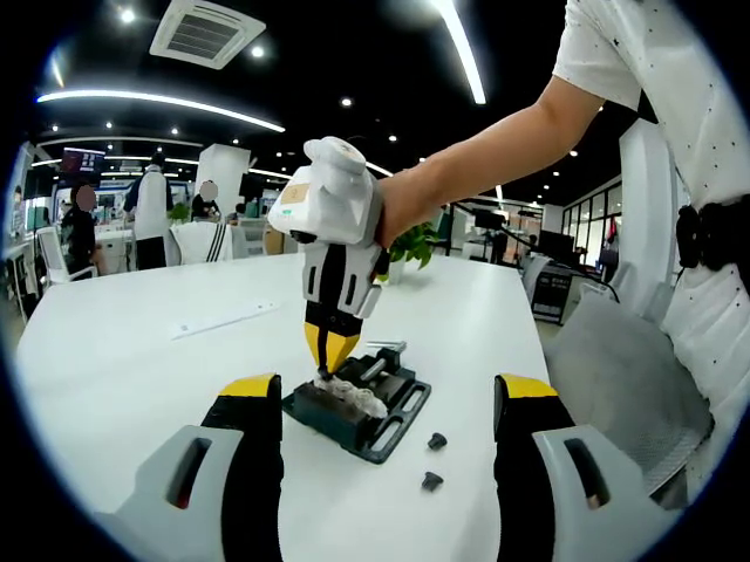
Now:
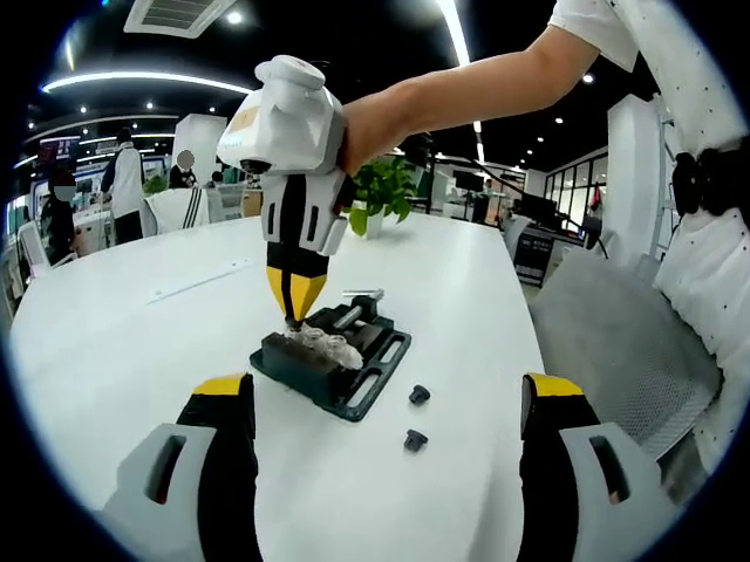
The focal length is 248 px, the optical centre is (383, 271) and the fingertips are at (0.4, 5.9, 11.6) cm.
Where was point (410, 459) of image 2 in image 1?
[427, 497]
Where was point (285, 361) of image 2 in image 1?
[315, 408]
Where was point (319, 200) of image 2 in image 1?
[357, 270]
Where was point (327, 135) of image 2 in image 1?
[367, 214]
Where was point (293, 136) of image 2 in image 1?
[339, 215]
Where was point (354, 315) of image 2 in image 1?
[379, 367]
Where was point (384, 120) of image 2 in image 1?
[417, 197]
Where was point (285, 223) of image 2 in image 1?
[325, 285]
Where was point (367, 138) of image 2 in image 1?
[401, 215]
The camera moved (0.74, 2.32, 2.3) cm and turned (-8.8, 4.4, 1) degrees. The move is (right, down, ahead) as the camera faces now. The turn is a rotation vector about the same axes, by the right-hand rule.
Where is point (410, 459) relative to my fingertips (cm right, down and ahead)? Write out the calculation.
Same point in image 1: (427, 497)
Lens distortion: too large to triangulate
Depth by eye ≈ 15.6 cm
Right of the camera ≈ 2.2 cm
Down from the camera ≈ 15.1 cm
From the fingertips = (right, down, depth) - fingertips = (2.2, 15.1, 15.6) - (0.4, 5.9, 11.6) = (1.8, 9.2, 4.0) cm
Would closing now pinch that exact spot? no
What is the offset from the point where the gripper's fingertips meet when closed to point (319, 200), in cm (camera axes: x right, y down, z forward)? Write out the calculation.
Same point in image 1: (357, 270)
Lens distortion: too large to triangulate
Depth by eye ≈ 17.5 cm
Right of the camera ≈ -4.8 cm
Down from the camera ≈ -5.3 cm
From the fingertips = (right, down, depth) - fingertips = (-4.8, -5.3, 17.5) - (0.4, 5.9, 11.6) = (-5.2, -11.2, 5.9) cm
Would closing now pinch that exact spot? no
